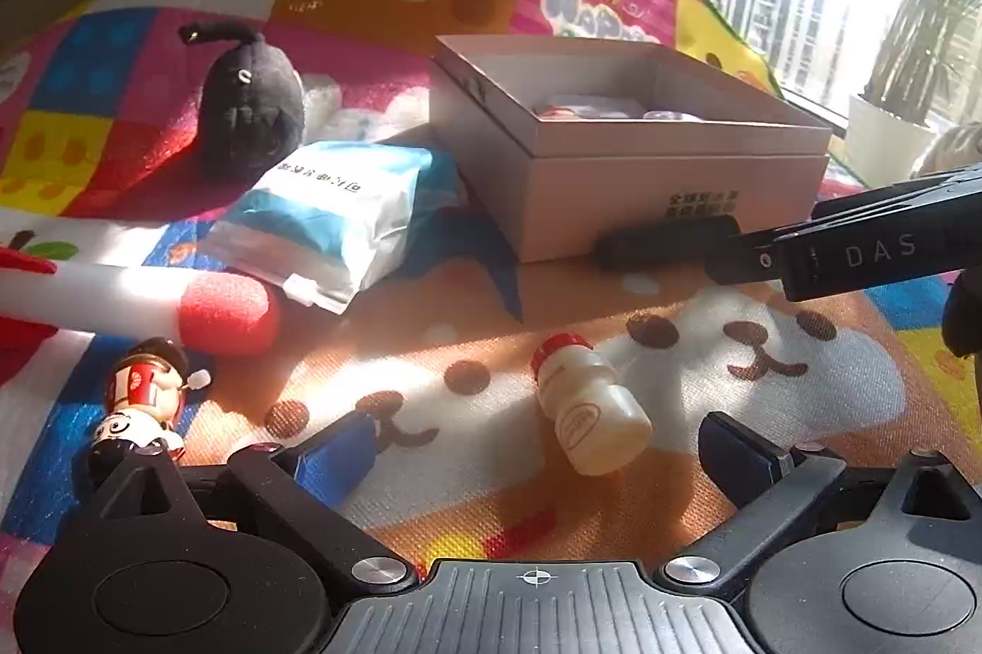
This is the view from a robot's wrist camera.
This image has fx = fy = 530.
Query: What's the depth of the red-tipped white foam toy seen at [121, 302] in this frame? (in centimetres) Number only.
Result: 15.5
Query: need width of the small yoghurt bottle
(in centimetres) Number only.
Result: 2.4
Query: Which of the little figurine and the black plush toy seen at [249, 110] is at the greater distance from the camera?
Result: black plush toy
